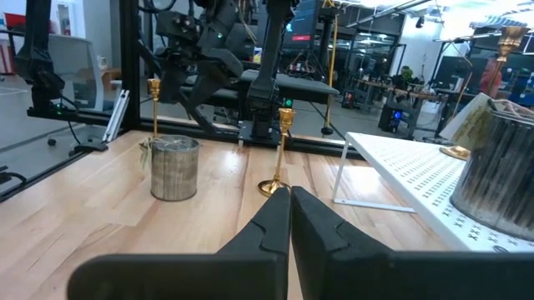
To blur out the part of the white perforated metal rack located at (420, 171) for privacy, which half of the image should I blur, left or right?
(A) right (B) left
A
In a left-right mirrored copy of this photo, which side shows the squat silver can-shaped holder located at (175, 148), left or right?
(A) left (B) right
B
